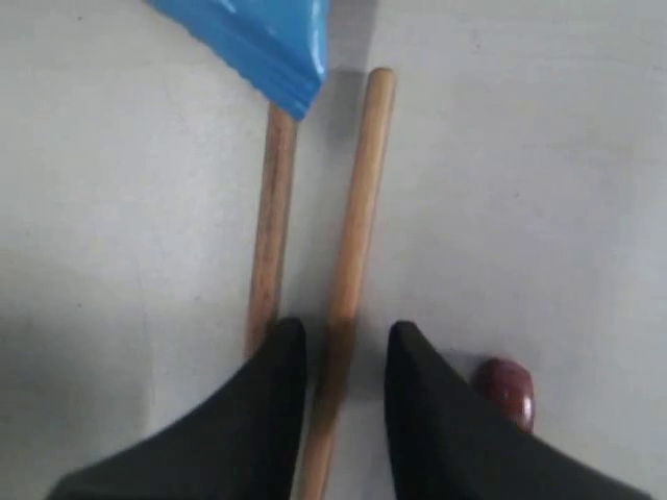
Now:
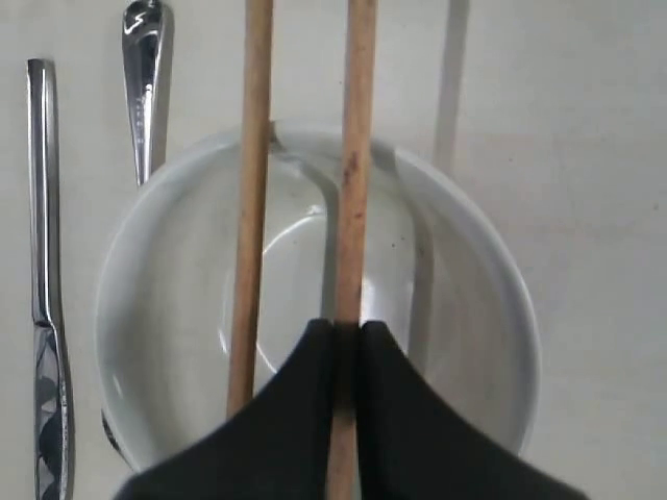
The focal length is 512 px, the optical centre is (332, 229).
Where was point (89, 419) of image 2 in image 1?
out of view
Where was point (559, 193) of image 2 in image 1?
[129, 353]
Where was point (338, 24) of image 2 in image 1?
out of view
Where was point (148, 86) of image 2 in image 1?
out of view
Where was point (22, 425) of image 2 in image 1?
out of view
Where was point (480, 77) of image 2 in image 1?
[46, 182]
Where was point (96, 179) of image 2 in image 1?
out of view
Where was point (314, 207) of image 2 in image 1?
out of view
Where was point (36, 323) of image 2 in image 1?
out of view
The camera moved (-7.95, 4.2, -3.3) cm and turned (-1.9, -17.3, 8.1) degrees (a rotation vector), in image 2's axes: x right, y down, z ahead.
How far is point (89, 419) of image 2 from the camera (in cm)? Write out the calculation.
Same point in image 1: out of view, so can't triangulate
Depth ≈ 23.2 cm
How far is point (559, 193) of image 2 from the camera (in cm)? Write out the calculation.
Same point in image 1: (129, 353)
Lens distortion: small
Corrected for the turn = (129, 353) rotated by (1.9, 17.3, -8.1) degrees = (310, 343)
Parallax in x = 310 - 559 = -249 px
Pixels from centre = 310 - 332 = -22 px
Depth = (focal length × move right - pixels from centre × move ahead) / parallax = (512 × (-7.95) - (-22) × (-3.3)) / (-249) = (-4070.4 - 72.6) / (-249) = -4143 / (-249) = 16.6 cm
